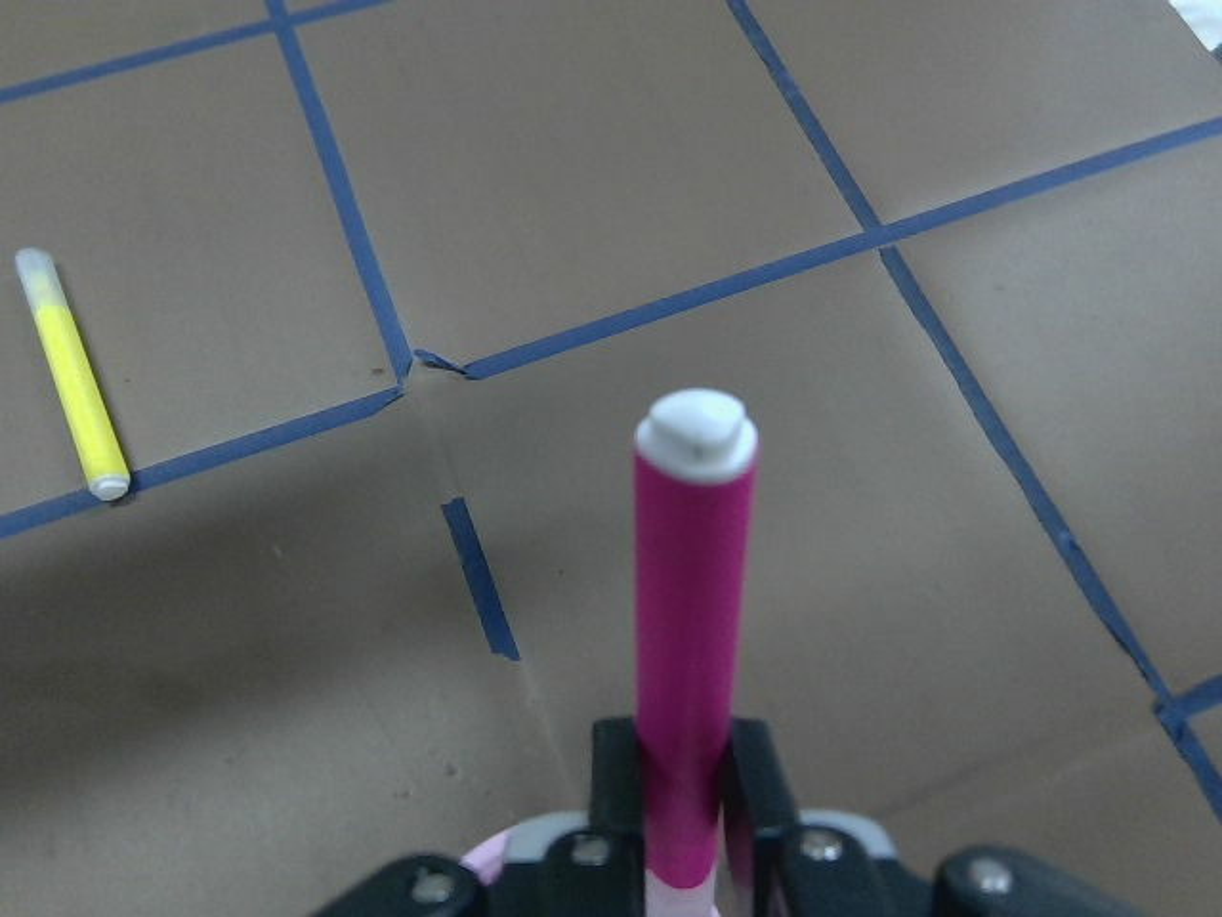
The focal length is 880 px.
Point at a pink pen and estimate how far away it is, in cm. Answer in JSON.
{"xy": [697, 438], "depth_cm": 10.9}
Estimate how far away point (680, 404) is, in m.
0.113
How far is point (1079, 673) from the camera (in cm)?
36.1
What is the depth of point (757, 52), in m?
0.485
